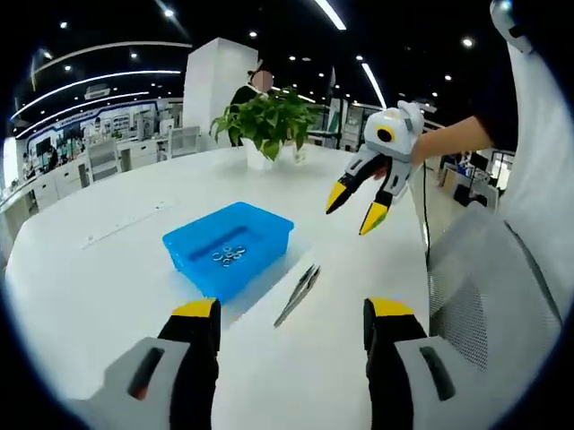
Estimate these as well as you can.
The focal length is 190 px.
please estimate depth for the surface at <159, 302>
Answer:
Maybe 7.1 inches.
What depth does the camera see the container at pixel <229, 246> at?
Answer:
The depth is 11.8 inches.
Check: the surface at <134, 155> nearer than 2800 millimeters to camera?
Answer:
yes
